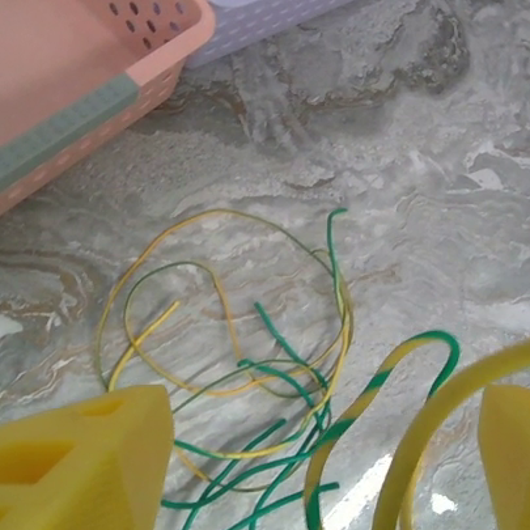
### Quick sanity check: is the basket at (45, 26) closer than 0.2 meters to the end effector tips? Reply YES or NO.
NO.

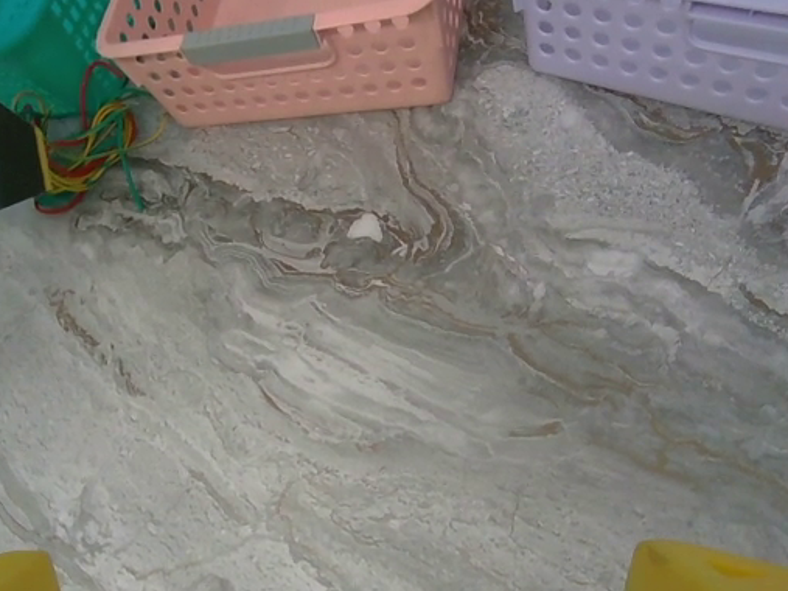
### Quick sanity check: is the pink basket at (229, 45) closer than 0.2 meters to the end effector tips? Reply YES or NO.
NO.

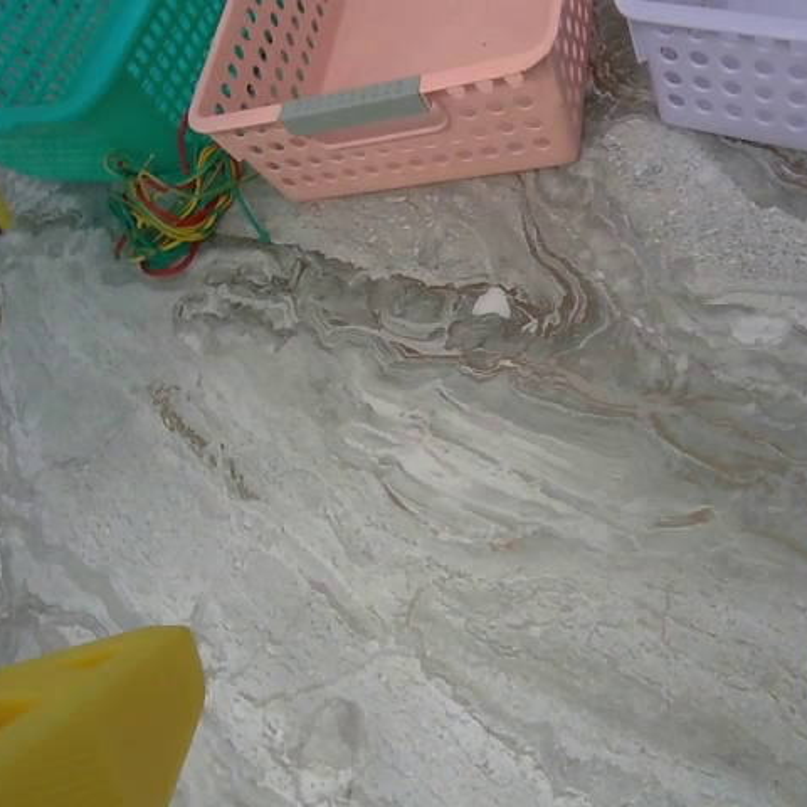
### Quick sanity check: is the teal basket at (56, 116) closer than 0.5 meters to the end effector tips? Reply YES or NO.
YES.

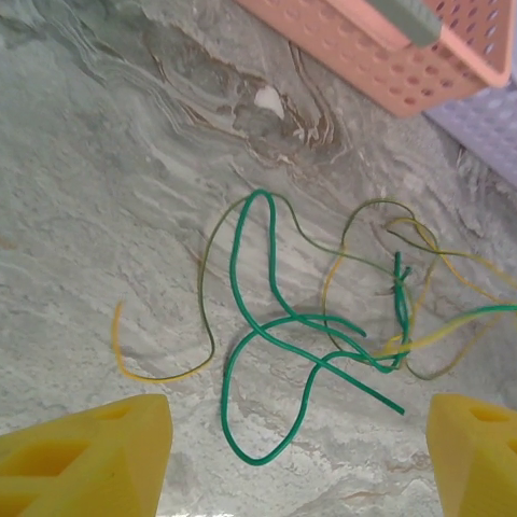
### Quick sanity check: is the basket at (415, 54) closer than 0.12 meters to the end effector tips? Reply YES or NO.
NO.

